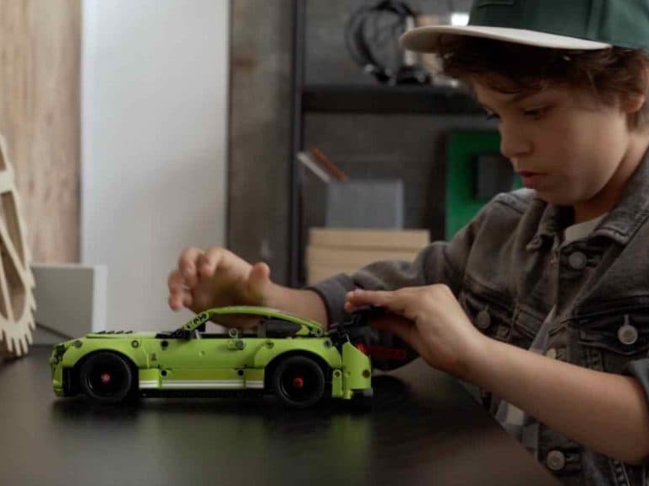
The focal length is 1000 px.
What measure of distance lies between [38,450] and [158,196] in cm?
183

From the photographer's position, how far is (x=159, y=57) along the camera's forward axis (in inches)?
96.5

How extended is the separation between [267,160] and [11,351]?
1.64m

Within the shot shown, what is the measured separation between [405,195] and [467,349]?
2050 mm

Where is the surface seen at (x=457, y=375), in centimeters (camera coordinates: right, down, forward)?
(11, 11, 86)

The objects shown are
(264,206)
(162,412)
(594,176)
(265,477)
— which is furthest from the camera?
(264,206)

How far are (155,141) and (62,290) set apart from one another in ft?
3.71

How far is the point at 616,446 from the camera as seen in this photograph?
0.79 meters

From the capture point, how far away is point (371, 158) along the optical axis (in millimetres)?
2864

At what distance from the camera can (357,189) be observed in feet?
8.18

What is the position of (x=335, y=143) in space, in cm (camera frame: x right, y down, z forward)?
(3, -29, 286)

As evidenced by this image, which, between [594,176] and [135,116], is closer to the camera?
[594,176]

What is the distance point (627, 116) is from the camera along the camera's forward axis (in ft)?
3.52

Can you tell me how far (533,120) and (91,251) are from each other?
151 cm

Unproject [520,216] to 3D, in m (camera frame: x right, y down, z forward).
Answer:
(0.25, -0.03, 1.28)

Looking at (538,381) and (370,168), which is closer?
(538,381)

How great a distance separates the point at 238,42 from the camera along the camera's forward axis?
278 centimetres

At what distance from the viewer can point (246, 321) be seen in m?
1.15

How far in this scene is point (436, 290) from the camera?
876mm

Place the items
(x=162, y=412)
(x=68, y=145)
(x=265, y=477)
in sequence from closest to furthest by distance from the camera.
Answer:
(x=265, y=477) → (x=162, y=412) → (x=68, y=145)

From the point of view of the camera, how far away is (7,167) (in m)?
1.30

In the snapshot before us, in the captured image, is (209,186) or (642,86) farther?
(209,186)

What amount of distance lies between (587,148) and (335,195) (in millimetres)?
1471
